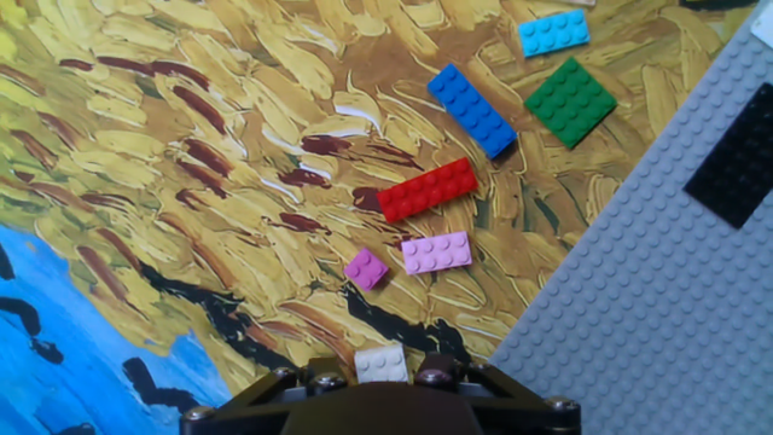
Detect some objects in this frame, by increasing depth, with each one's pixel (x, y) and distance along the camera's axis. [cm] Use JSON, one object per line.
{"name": "light pink lego brick", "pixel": [451, 250], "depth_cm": 26.0}
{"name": "red lego brick", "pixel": [446, 183], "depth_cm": 26.0}
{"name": "light pink lego brick", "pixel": [365, 270], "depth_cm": 26.2}
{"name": "black lego brick", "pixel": [736, 177], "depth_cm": 26.2}
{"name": "blue lego brick", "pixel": [449, 87], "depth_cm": 26.2}
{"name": "light blue lego brick", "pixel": [657, 320], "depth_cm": 26.3}
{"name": "green lego brick", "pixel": [570, 103], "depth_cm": 26.5}
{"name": "blue lego brick", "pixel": [562, 30], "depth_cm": 26.5}

